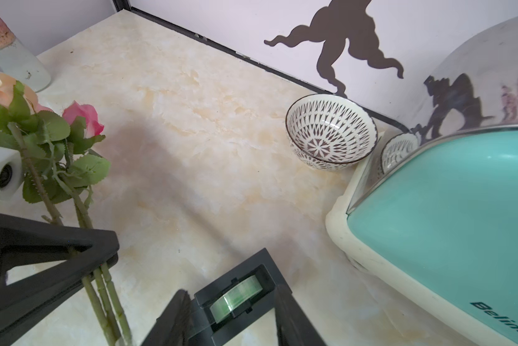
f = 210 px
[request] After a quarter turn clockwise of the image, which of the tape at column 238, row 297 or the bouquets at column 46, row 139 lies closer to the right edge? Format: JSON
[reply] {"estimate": "the bouquets"}
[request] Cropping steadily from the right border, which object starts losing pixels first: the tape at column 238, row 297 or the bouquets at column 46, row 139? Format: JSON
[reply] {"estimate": "the tape"}
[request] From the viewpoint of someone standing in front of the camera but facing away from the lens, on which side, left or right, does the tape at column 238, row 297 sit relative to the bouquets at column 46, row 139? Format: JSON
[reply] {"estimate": "right"}
